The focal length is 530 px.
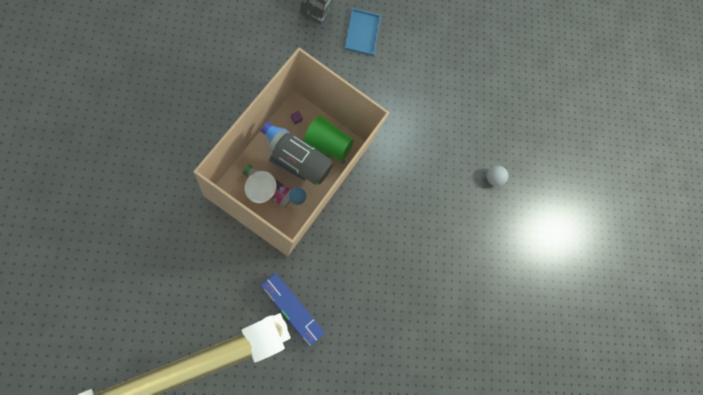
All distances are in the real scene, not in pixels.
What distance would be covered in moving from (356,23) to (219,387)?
1.039m

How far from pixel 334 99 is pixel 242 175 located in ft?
0.997

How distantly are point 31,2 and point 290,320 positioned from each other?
1.061 m

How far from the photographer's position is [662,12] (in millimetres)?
1713

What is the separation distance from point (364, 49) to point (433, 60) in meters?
0.205

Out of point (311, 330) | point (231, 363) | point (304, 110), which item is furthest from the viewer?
point (304, 110)

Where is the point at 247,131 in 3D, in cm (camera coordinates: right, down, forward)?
(-25.2, -16.1, 127.5)

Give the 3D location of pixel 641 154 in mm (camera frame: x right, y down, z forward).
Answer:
(866, -130, 1571)

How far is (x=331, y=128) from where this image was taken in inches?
52.17

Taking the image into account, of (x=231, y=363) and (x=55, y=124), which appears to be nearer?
(x=231, y=363)

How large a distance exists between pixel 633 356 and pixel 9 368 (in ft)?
5.049

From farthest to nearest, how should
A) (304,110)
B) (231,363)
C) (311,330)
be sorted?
(304,110) → (311,330) → (231,363)

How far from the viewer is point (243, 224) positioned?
132.2 cm

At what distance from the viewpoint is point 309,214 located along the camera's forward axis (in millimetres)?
1357

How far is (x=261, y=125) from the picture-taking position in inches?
53.57

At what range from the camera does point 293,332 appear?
128.4 centimetres

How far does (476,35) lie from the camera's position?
1.573 metres

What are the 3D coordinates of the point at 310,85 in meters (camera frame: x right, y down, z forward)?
(-0.105, -0.287, 1.343)

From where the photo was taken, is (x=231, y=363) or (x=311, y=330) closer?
(x=231, y=363)

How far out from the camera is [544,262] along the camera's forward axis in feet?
4.717

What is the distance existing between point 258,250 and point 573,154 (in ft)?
3.095

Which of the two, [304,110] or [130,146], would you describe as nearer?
[130,146]

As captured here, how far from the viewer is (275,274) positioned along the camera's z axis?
50.14 inches
